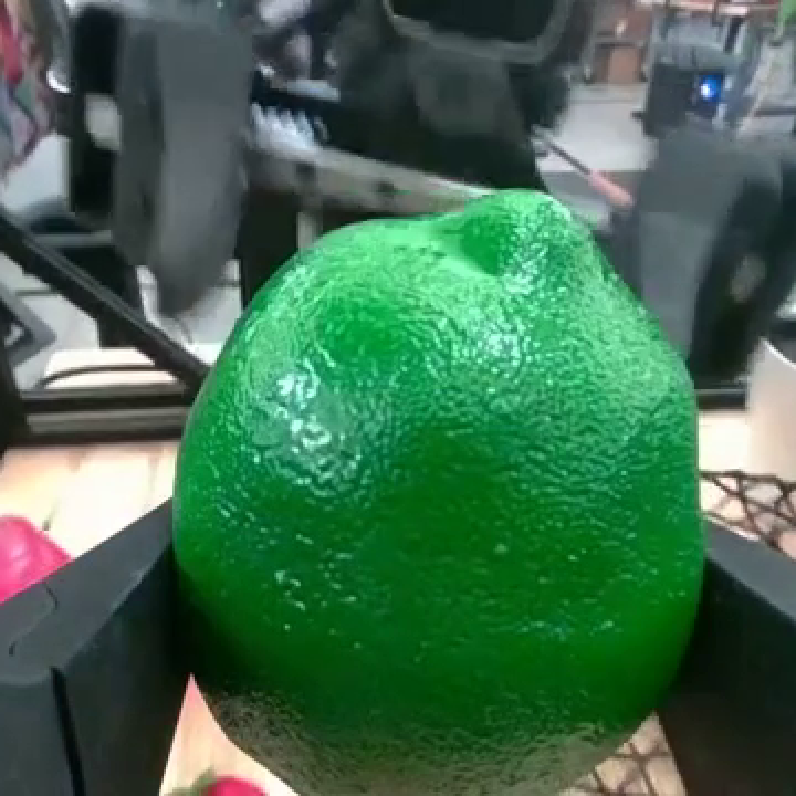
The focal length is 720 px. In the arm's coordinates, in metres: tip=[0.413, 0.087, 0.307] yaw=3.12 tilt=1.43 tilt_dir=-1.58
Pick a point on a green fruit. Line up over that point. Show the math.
Green fruit: pixel (438, 487)
Spot straight below the gripper: (401, 525)
Error right in the image ≈ 0.002 m
Error up in the image ≈ -0.028 m (as if seen from straight overhead; perspective puts the point's pixel above the landing spot)
Image right, in the arm's axes = (cos(yaw), sin(yaw)) = (cos(3.12), sin(3.12)) = (-1.000, 0.022)
Image up, in the arm's axes = (-sin(yaw), cos(yaw)) = (-0.022, -1.000)
Move = error right · image right + error up · image up = 0.002 · (-1.000, 0.022) + (-0.028) · (-0.022, -1.000) = (-0.001, 0.028) m
New position = tip + move = (0.413, 0.087) + (-0.001, 0.028) = (0.412, 0.115) m
Length of the move = √((-0.001)² + 0.028²) = 0.028 m
Lined up before moving (within 0.02 m)? 0.028 ≥ 0.02, so no
